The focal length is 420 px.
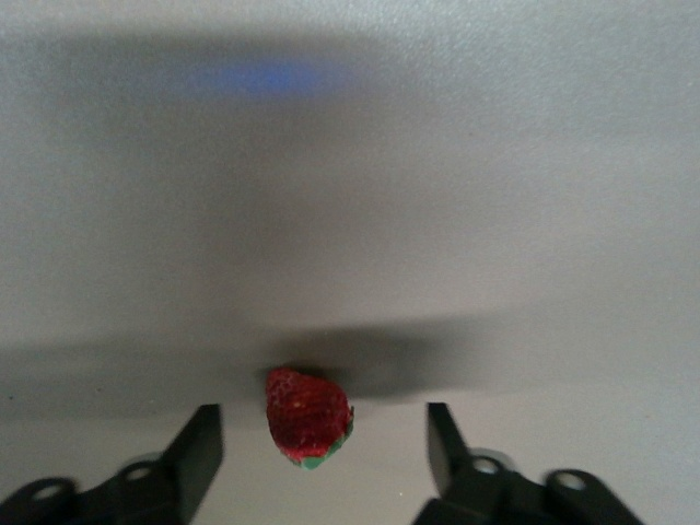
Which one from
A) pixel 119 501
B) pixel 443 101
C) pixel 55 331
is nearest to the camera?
pixel 119 501

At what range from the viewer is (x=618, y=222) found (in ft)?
0.48

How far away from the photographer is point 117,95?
0.12 metres

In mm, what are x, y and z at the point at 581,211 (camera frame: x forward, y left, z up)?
(143, -78, 18)

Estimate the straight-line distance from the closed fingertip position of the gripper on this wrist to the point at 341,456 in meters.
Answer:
0.04

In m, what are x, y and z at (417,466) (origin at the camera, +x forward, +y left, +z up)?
(0.197, -0.030, -0.095)

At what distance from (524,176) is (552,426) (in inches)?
4.73

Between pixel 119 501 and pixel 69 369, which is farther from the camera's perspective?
pixel 69 369

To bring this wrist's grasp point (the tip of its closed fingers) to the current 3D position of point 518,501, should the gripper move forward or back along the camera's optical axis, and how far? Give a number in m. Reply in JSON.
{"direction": "back", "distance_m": 0.062}

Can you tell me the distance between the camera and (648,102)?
0.13m

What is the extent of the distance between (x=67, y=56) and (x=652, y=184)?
0.597ft

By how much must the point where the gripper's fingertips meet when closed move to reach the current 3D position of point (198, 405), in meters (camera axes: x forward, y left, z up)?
(0.008, 0.052, 0.002)

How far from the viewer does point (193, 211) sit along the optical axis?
135mm

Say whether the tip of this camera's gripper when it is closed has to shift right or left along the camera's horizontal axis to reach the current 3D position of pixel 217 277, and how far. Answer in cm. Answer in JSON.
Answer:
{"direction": "left", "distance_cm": 3.6}

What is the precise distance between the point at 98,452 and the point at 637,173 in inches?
9.24

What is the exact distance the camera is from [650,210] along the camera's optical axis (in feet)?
0.47

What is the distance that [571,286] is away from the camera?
0.16 meters

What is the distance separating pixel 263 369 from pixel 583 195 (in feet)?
0.43

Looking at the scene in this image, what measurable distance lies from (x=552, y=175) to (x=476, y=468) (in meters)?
0.09

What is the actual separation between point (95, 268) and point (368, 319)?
0.314 feet

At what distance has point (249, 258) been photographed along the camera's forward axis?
0.14 m

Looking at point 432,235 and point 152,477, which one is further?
point 432,235

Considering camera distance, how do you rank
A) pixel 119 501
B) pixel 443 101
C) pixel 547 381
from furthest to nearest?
pixel 547 381, pixel 443 101, pixel 119 501

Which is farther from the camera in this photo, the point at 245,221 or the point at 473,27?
the point at 245,221

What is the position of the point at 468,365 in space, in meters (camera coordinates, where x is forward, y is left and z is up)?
(0.171, -0.047, -0.041)

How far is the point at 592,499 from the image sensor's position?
0.09 meters

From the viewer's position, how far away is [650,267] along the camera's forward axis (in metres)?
0.15
